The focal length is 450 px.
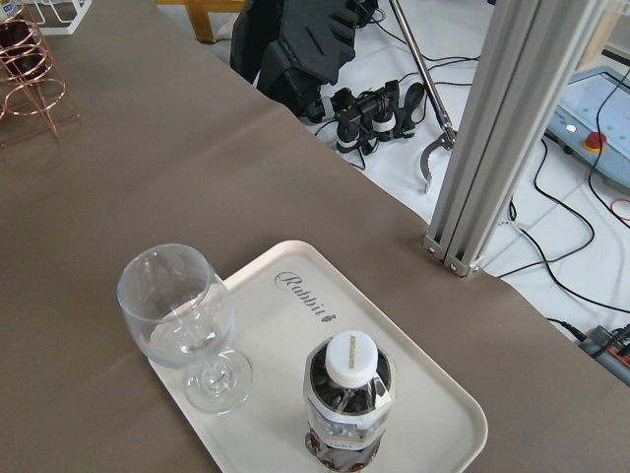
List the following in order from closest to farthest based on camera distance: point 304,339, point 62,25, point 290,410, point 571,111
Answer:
point 290,410 < point 304,339 < point 571,111 < point 62,25

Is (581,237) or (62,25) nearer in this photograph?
(581,237)

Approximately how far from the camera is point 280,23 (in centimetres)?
79.0

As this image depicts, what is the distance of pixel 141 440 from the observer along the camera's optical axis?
1.433 feet

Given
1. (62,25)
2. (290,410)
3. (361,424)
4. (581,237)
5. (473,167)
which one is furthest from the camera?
(62,25)

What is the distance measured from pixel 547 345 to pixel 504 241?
0.234 meters

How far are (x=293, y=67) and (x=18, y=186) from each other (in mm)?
463

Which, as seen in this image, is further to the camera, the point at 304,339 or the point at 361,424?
the point at 304,339

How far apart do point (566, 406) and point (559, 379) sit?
2.6 cm

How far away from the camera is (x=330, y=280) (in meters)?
0.533

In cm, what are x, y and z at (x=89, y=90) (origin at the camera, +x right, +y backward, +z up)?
(-38.7, -77.5, 24.7)

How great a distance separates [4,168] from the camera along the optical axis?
666 mm

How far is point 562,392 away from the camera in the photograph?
45.0cm

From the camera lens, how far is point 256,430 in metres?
0.438

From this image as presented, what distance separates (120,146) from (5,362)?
33.9 cm

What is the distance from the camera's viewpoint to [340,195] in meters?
0.614

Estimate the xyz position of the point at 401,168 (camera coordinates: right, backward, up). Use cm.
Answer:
(14.6, -78.3, 11.3)

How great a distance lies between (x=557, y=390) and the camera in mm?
452

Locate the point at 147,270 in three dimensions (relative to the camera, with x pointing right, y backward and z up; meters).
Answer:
(-0.122, -0.327, -0.026)

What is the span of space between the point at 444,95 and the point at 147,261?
75.1cm

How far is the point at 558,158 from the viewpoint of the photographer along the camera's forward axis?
786 mm

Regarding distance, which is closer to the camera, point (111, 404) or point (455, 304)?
point (111, 404)

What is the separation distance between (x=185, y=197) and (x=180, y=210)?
23mm
